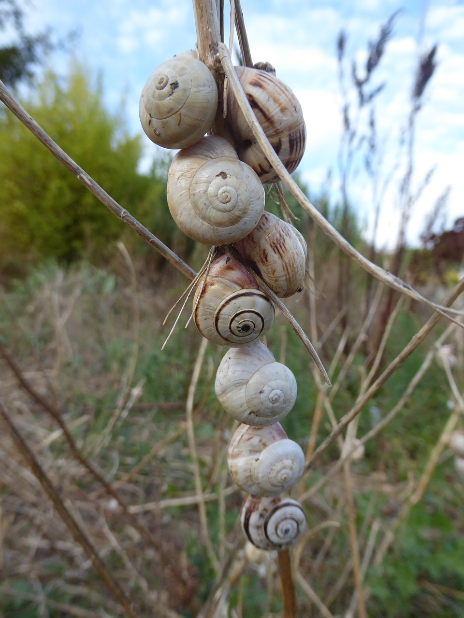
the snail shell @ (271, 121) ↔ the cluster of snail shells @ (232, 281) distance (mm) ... 25
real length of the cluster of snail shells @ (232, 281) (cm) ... 8
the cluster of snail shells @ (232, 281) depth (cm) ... 8
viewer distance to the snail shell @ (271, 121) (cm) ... 8
